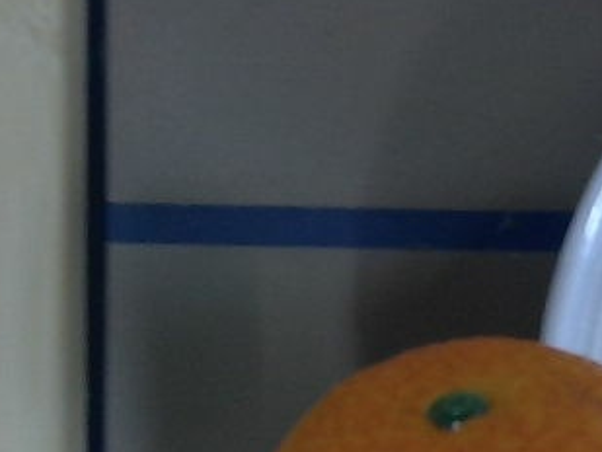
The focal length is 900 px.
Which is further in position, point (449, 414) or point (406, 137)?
point (406, 137)

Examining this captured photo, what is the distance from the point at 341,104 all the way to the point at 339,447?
98 mm

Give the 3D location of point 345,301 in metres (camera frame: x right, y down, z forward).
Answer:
(0.011, 0.018, 0.211)

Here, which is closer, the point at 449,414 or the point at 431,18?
the point at 449,414

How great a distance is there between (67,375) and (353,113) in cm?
9.1

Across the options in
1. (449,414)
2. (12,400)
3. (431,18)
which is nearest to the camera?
(449,414)

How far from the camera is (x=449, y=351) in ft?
0.45

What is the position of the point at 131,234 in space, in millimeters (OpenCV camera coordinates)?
(-39, 2, 214)

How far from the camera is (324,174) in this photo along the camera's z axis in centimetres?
20.7

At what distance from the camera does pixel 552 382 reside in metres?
0.13

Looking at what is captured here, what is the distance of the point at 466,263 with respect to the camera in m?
0.21

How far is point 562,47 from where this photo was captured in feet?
0.65

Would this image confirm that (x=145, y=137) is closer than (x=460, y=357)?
No

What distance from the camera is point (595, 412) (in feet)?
0.40

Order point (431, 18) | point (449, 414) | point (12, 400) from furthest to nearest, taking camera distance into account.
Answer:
point (12, 400), point (431, 18), point (449, 414)

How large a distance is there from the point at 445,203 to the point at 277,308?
4.6 centimetres

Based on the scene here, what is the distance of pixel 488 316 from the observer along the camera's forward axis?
0.21 m

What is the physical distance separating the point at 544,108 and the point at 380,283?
0.06m

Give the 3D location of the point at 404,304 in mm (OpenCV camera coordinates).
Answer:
(24, 18, 209)

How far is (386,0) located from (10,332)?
0.12 metres

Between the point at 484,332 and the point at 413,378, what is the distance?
8.0cm

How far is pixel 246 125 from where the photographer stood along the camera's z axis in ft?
0.68

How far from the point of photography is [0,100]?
211 mm
